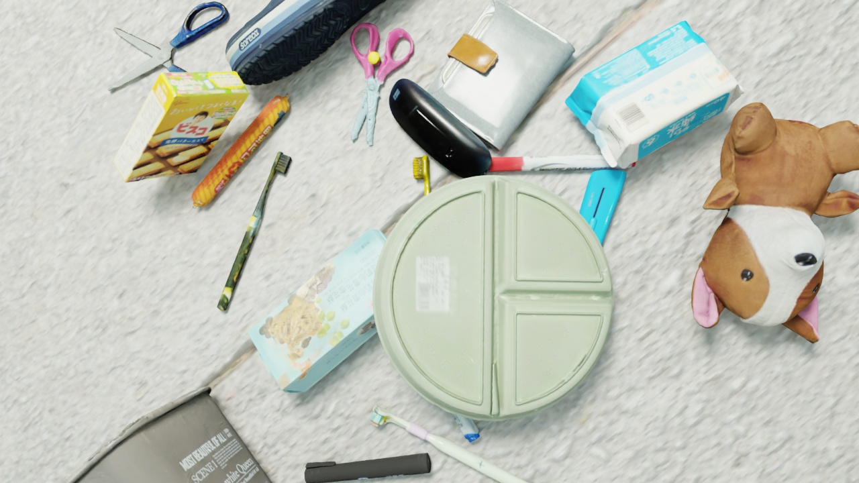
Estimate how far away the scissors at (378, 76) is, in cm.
66.6
